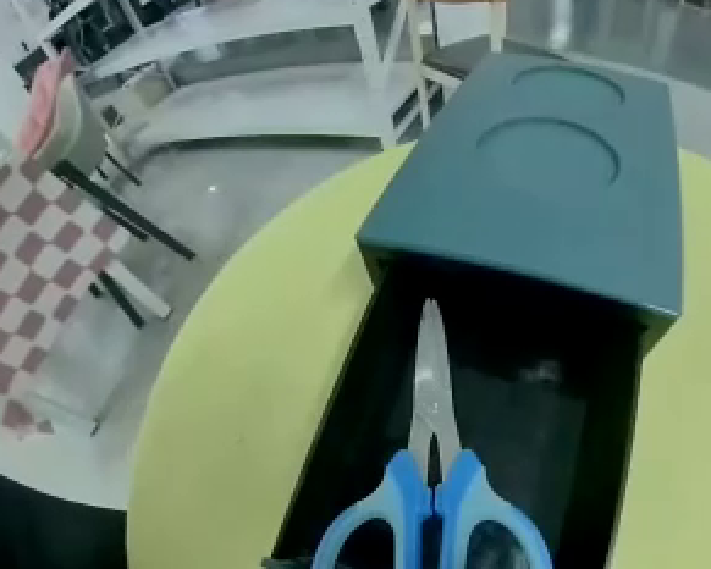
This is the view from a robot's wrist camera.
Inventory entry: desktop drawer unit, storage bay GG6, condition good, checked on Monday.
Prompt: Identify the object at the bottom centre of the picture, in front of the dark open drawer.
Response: It is a pair of scissors.

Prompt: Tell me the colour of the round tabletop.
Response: The round tabletop is a pale yellow-green.

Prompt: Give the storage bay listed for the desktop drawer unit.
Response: The desktop drawer unit is listed in storage bay GG6.

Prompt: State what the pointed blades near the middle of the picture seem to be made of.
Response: Shiny metal, probably steel

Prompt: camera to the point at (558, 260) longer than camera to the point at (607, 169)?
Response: No.

